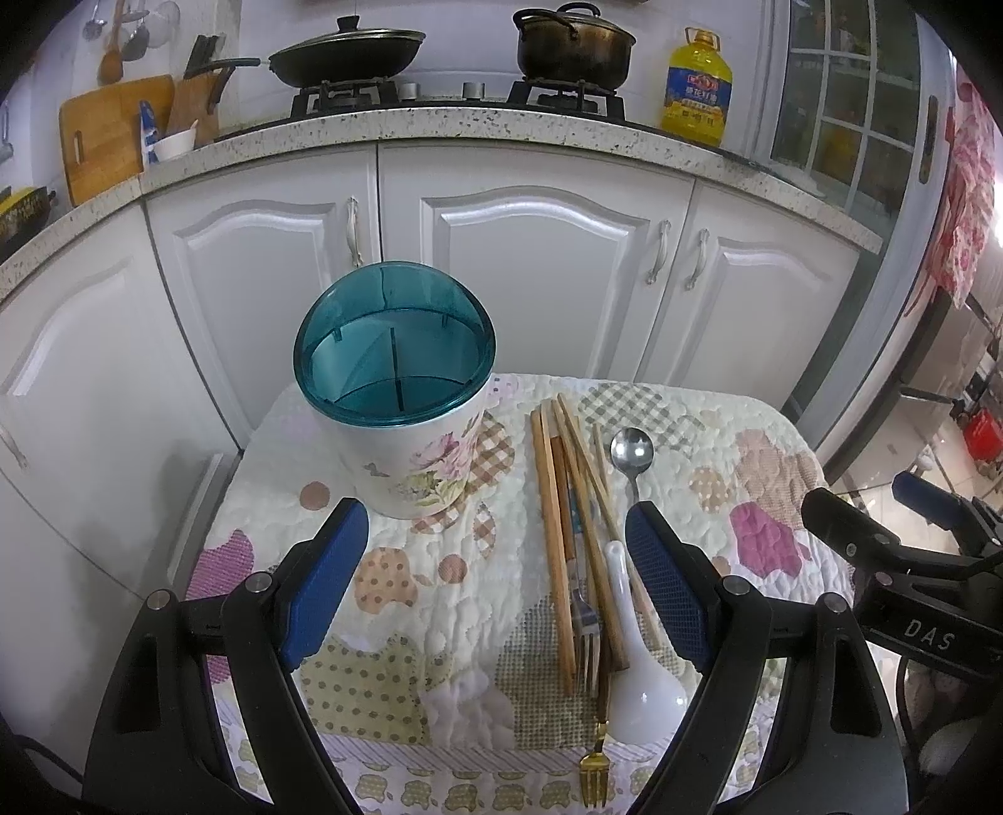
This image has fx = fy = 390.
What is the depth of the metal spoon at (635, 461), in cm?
33.3
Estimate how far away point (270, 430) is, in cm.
31.9
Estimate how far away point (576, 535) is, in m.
0.27
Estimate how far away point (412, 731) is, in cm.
16.0
